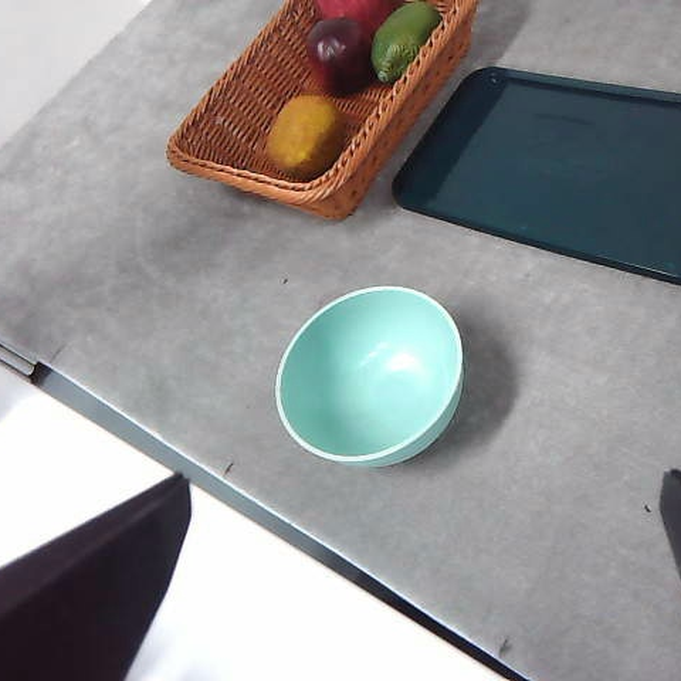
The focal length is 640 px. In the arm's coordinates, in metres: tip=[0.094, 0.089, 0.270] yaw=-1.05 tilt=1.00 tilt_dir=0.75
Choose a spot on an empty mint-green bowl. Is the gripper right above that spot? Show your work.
Empty mint-green bowl: pixel (369, 375)
Going straight down, the gripper lands at: (591, 667)
Gap right in the picture ≈ -0.124 m
Gap up in the picture ≈ 0.180 m
Picture right, in the arm's axes = (cos(yaw), sin(yaw)) = (cos(-1.05), sin(-1.05)) = (0.498, -0.867)
Picture up, in the arm's axes = (-sin(yaw), cos(yaw)) = (0.867, 0.498)
Move = gap right · picture right + gap up · picture up = -0.124 · (0.498, -0.867) + 0.180 · (0.867, 0.498) = (0.094, 0.197) m
Goal = tip + move = (0.094, 0.089) + (0.094, 0.197) = (0.188, 0.286) m
Distance to move = √(0.094² + 0.197²) = 0.218 m
Lined up (within 0.02 m)? 0.218 ≥ 0.02, so no
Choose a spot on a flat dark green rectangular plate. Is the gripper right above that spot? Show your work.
Flat dark green rectangular plate: pixel (592, 170)
Going straight down, the gripper lands at: (591, 667)
Gap right in the picture ≈ 0.046 m
Gap up in the picture ≈ 0.332 m
Picture right, in the arm's axes = (cos(yaw), sin(yaw)) = (cos(-1.05), sin(-1.05)) = (0.498, -0.867)
Picture up, in the arm's axes = (-sin(yaw), cos(yaw)) = (0.867, 0.498)
Move = gap right · picture right + gap up · picture up = 0.046 · (0.498, -0.867) + 0.332 · (0.867, 0.498) = (0.311, 0.125) m
Goal = tip + move = (0.094, 0.089) + (0.311, 0.125) = (0.405, 0.214) m
Distance to move = √(0.311² + 0.125²) = 0.335 m
Lined up (within 0.02 m)? 0.335 ≥ 0.02, so no
